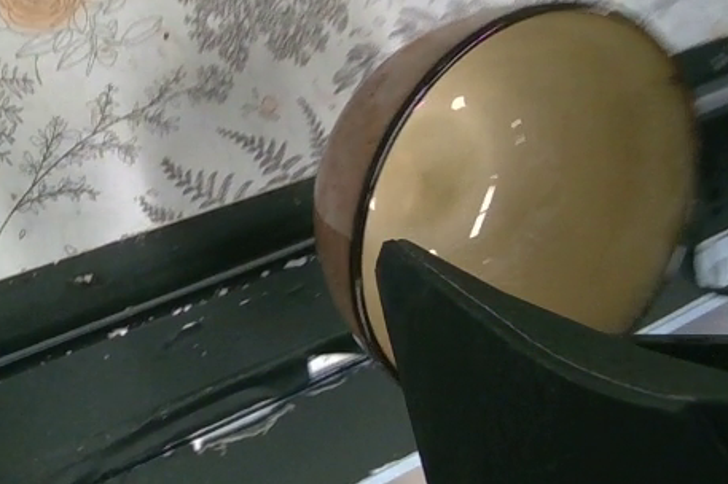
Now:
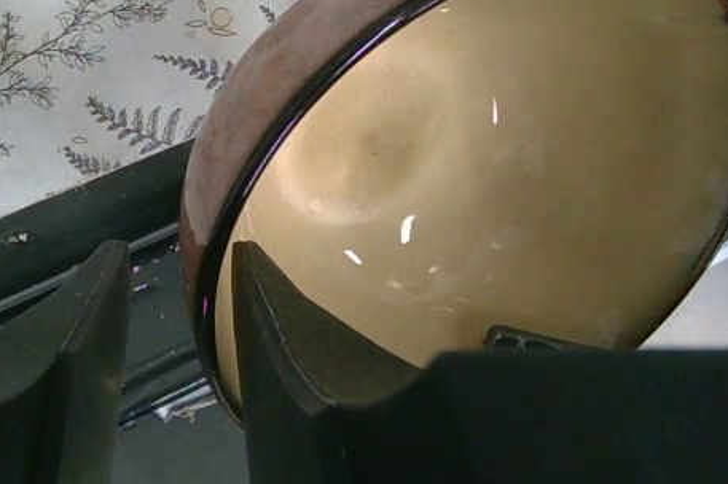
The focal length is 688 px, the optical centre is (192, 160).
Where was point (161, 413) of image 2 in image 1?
[196, 445]
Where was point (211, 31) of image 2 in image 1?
[261, 114]
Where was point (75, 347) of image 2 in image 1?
on the gripper
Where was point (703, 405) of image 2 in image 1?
on the gripper
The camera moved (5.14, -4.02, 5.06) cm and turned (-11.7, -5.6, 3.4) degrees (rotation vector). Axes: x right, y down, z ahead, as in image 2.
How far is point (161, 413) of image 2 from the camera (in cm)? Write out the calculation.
Match in image 1: (196, 445)
Lens distortion: small
With the camera's turn undone = (196, 445) rotated by (11.7, 5.6, -3.4) degrees = (273, 290)
Parallax in y = 290 - 413 = -123 px
Pixels from centre = 290 - 160 = 130 px
Depth = (focal length · move down - pixels from centre · move ahead) / parallax = (688 · (-4.02) - 130 · 5.06) / (-123) = (-2765.76 - 657.8) / (-123) = -3423.56 / (-123) = 27.8 cm
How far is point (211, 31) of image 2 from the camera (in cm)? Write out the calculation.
Match in image 1: (261, 114)
Lens distortion: small
With the camera's turn undone = (261, 114) rotated by (11.7, 5.6, -3.4) degrees = (326, -39)
Parallax in x = 326 - 211 = 115 px
Pixels from centre = 326 - 192 = 134 px
Depth = (focal length · move right - pixels from centre · move ahead) / parallax = (688 · 5.14 - 134 · 5.06) / 115 = (3536.32 - 678.04) / 115 = 2858.28 / 115 = 24.9 cm
